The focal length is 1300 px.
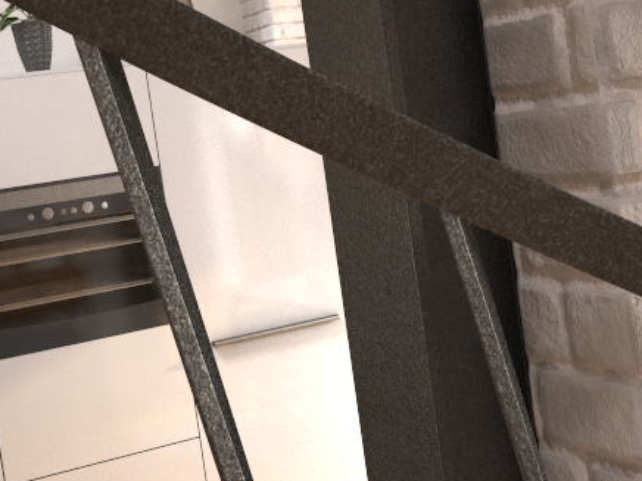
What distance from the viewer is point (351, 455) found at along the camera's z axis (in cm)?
533

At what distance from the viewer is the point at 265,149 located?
202 inches

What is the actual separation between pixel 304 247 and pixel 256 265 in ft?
0.71

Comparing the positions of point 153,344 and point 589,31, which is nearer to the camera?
point 589,31

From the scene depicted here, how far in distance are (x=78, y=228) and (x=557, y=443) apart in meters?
3.90

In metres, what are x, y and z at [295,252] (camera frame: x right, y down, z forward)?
(-0.10, 0.05, 5.20)

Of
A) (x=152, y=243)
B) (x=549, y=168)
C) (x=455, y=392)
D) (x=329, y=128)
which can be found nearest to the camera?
(x=152, y=243)

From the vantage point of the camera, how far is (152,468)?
4.96 m

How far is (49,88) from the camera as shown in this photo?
474 cm

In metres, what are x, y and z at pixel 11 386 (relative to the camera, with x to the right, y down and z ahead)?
(-1.10, 0.52, 4.71)

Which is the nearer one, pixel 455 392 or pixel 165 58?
pixel 165 58

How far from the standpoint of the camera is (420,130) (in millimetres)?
797

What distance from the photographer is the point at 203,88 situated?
75cm

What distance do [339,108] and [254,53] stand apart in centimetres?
6

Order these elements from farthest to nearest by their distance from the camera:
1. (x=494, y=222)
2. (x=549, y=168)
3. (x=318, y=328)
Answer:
1. (x=318, y=328)
2. (x=549, y=168)
3. (x=494, y=222)

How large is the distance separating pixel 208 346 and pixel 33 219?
407 centimetres

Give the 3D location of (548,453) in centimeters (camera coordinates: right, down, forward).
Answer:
(19, 18, 108)

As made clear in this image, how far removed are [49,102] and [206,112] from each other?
0.61 metres

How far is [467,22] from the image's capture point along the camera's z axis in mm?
1075

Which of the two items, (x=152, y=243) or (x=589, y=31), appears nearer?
(x=152, y=243)

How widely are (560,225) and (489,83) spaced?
273 mm

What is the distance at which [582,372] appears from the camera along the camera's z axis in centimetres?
102

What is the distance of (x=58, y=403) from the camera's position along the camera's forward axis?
189 inches
